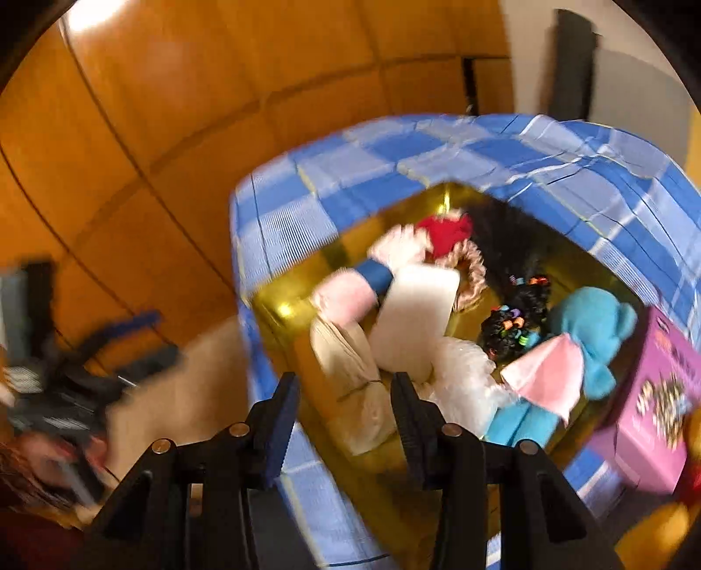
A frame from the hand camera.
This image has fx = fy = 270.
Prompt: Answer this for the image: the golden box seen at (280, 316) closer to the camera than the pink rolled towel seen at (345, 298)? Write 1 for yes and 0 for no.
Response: 0

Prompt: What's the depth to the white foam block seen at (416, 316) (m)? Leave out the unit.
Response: 0.207

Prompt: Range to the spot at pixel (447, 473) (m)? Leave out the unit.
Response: 0.063

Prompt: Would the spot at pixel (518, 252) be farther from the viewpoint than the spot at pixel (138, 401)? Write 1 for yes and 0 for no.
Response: 0

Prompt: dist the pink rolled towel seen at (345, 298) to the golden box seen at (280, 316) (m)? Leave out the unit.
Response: 0.083

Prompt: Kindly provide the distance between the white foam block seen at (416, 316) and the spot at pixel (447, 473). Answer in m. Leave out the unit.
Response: 0.152

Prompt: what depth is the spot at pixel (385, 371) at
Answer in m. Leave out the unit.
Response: 0.205

